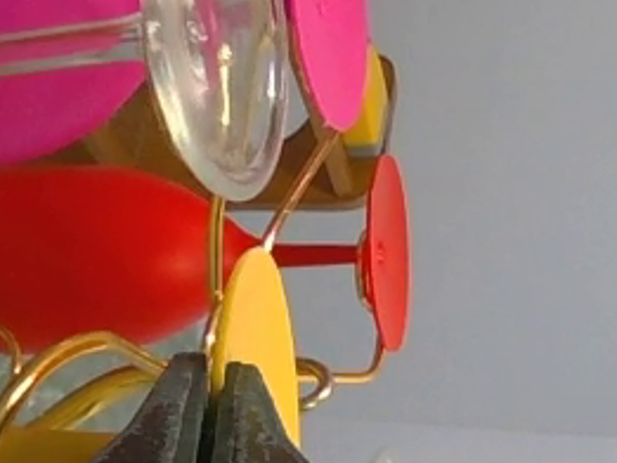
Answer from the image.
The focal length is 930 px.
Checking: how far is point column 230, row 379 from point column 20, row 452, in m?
About 0.050m.
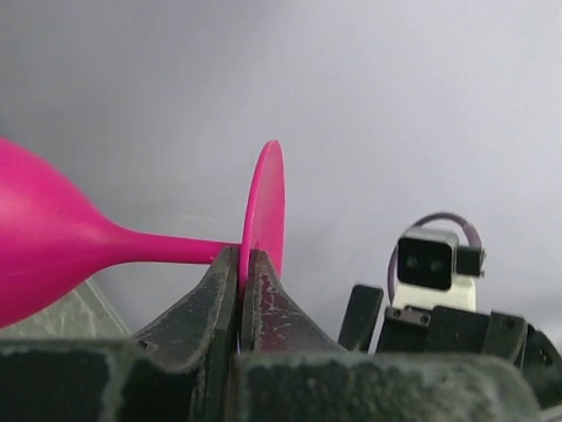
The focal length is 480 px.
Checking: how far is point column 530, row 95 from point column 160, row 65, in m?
About 0.538m.
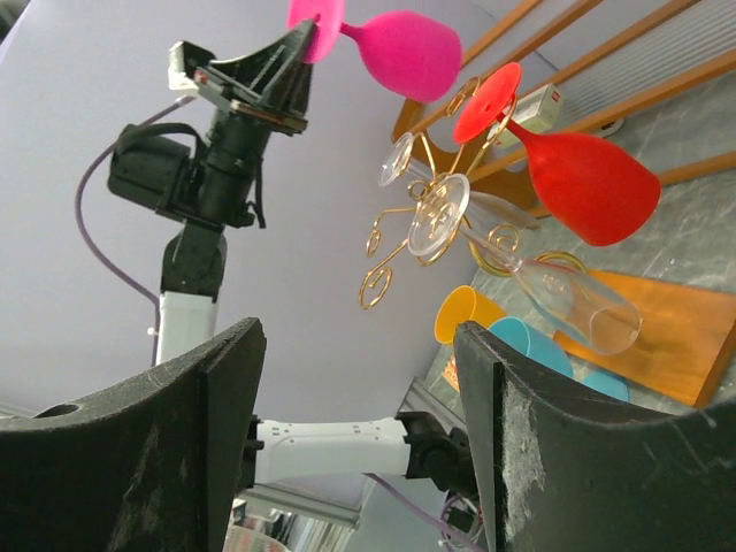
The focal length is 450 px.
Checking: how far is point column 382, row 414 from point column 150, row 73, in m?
About 0.748m.
